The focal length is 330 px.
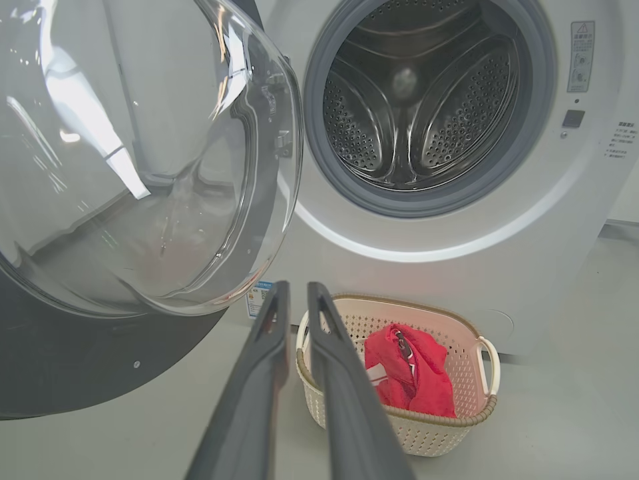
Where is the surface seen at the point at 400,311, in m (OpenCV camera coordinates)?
(0.142, 0.127, 0.589)

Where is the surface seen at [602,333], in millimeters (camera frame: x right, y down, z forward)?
(618, 203, 739)

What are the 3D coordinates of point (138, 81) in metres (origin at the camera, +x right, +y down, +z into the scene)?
(-0.121, -0.106, 0.206)

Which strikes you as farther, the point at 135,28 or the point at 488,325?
the point at 488,325

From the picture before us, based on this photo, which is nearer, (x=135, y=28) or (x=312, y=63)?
(x=135, y=28)

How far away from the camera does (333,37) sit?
1.358ft

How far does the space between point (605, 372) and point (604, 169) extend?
0.443 m

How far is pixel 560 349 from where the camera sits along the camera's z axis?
0.689 m

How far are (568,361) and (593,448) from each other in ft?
0.601

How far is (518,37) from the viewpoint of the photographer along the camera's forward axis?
387 mm

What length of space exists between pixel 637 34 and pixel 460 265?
35.0 centimetres

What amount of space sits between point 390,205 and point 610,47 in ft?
1.039

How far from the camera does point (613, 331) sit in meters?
0.745

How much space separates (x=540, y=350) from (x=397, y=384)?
40.4cm

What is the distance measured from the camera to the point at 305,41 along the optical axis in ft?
1.376

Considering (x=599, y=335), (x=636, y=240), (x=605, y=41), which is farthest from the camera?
(x=636, y=240)

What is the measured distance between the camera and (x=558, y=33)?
379 millimetres

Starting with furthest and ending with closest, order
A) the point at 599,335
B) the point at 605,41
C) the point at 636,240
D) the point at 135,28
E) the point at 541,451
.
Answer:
the point at 636,240 → the point at 599,335 → the point at 541,451 → the point at 605,41 → the point at 135,28

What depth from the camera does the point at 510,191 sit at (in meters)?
0.487

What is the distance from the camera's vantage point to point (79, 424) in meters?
0.496

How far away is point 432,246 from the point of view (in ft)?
1.804

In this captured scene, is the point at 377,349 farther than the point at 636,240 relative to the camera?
No
